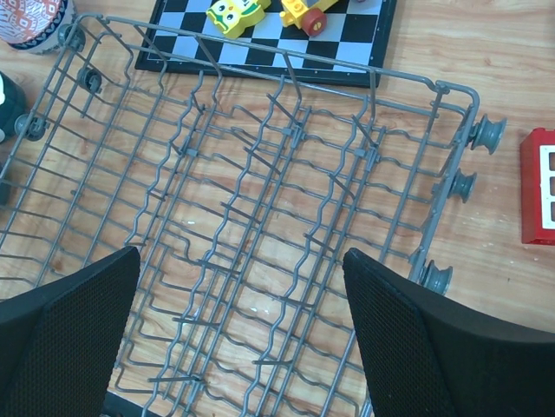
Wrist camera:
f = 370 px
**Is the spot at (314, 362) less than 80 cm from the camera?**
yes

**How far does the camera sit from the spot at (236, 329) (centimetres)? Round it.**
roughly 40 cm

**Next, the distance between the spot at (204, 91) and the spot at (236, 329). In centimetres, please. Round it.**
roughly 29 cm

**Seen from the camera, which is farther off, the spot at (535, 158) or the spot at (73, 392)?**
the spot at (535, 158)

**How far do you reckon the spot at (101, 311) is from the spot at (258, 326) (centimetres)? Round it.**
roughly 30 cm

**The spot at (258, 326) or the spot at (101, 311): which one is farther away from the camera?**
the spot at (258, 326)

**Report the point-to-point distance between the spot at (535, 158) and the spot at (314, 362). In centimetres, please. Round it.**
roughly 27 cm

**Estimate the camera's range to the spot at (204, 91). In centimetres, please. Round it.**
roughly 47 cm

